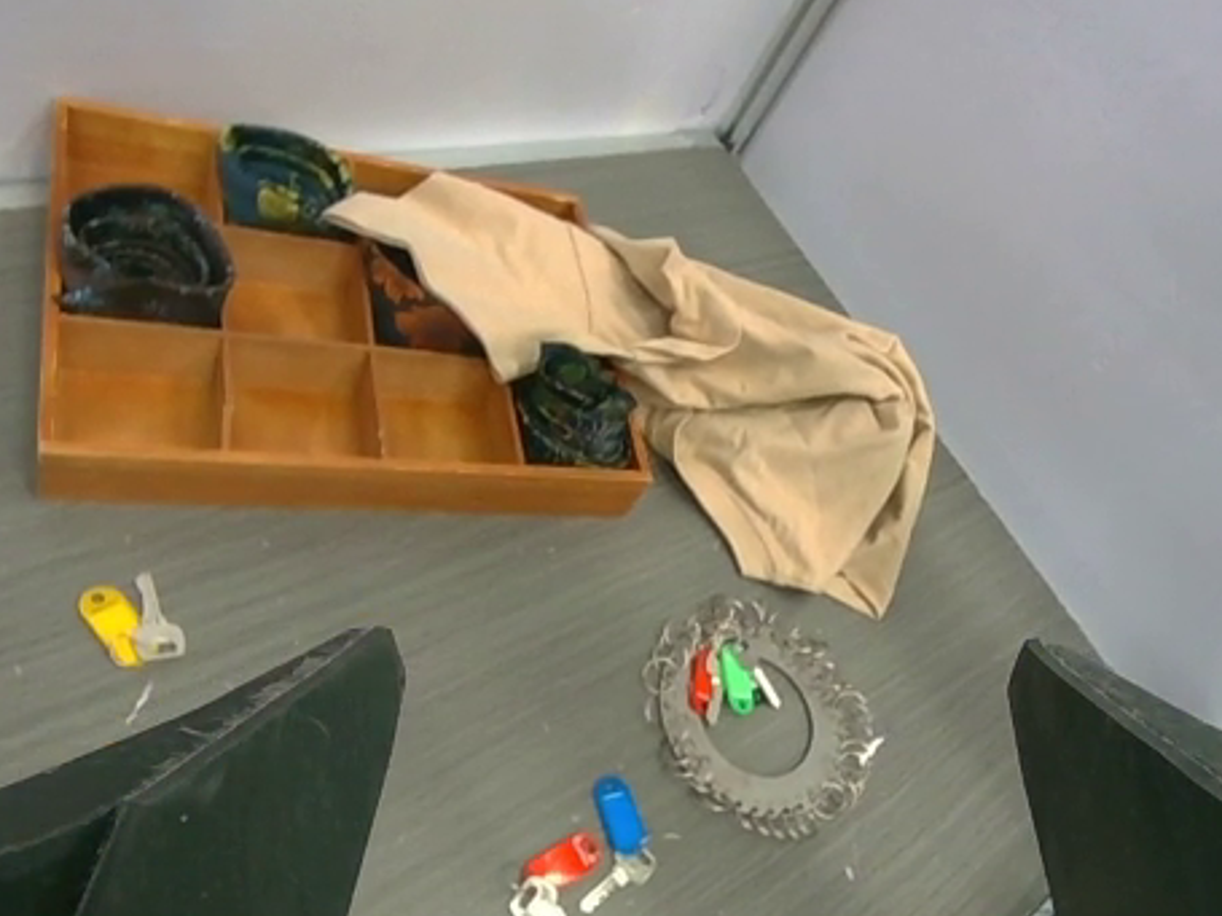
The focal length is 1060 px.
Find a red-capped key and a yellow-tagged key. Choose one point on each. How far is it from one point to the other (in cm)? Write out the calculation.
Red-capped key: at (570, 860), depth: about 58.5 cm
Yellow-tagged key: at (106, 608), depth: about 53.9 cm
Gap in the image plane: about 27.4 cm
Depth gap = 58.5 - 53.9 = 4.6 cm
Distance = sqrt(gap in the image plane^2 + depth gap^2) = sqrt(27.4^2 + 4.6^2) = 27.8 cm
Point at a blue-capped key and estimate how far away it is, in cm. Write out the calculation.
Pixel: (624, 823)
Edges: (607, 775), (633, 854)
Size in pixels = sqrt((633 - 607)^2 + (854 - 775)^2) = 83 px
Actual size: about 4.8 cm
Depth = focal length * actual size / size in pixels = 1060 * 4.8 / 83 = 61.3 cm
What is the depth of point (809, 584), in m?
0.754
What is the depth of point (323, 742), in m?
0.119
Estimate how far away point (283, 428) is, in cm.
63.9
